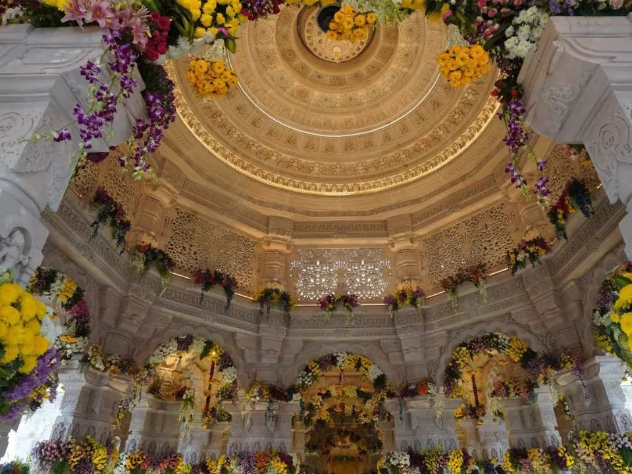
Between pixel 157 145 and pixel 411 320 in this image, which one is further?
pixel 411 320

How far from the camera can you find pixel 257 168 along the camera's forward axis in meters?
9.46

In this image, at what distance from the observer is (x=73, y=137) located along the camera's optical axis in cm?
270

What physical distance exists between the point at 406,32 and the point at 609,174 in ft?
24.7

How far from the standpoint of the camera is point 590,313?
5963 millimetres

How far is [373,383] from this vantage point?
27.3ft

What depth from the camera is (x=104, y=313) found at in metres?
6.41

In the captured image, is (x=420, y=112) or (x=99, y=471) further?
(x=420, y=112)

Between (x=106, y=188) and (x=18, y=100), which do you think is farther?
(x=106, y=188)

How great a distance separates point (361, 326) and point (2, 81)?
718 centimetres

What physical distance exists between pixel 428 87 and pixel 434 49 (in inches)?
31.0

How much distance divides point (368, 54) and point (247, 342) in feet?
23.7

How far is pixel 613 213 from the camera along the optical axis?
5.32m

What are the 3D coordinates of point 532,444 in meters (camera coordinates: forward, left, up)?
(9.42, -5.25, -5.02)

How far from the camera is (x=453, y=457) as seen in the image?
22.7 ft

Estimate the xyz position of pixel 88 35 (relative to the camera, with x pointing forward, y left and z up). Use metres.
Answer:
(2.67, 1.56, 1.38)

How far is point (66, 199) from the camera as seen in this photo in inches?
220

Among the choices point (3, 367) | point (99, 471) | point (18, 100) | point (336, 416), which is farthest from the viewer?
point (336, 416)

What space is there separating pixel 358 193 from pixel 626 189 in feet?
24.7

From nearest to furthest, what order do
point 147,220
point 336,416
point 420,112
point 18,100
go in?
point 18,100, point 147,220, point 420,112, point 336,416

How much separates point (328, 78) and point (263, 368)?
6985 millimetres

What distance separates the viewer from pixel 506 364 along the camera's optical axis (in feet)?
33.7

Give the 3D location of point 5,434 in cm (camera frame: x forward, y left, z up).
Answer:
(582, 464, -296)
